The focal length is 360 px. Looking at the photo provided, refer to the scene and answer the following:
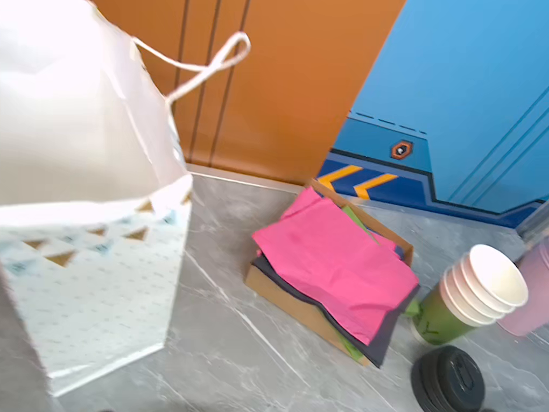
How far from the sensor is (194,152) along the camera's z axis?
649 mm

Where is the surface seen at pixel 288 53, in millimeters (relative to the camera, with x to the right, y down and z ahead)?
(22, -206, 535)

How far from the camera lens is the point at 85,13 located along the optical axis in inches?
13.08

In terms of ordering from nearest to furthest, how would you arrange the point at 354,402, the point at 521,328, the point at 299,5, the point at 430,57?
the point at 354,402 < the point at 299,5 < the point at 430,57 < the point at 521,328

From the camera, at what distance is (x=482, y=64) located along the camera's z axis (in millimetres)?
567

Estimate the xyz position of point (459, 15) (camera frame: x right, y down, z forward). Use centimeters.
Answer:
(26.5, -25.2, 51.2)

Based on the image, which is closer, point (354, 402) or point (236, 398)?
point (236, 398)

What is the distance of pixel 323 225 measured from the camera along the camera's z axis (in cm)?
57.9

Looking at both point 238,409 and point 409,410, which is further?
point 409,410

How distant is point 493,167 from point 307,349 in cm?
54.2

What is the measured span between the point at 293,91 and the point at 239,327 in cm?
34.2

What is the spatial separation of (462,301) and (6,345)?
532 mm

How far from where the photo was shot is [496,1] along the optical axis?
502 mm

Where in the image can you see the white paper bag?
[62,142]

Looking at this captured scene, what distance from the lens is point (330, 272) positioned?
523 millimetres

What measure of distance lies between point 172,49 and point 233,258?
286 millimetres

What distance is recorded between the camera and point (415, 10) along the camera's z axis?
1.653ft

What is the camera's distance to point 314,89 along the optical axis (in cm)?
57.7
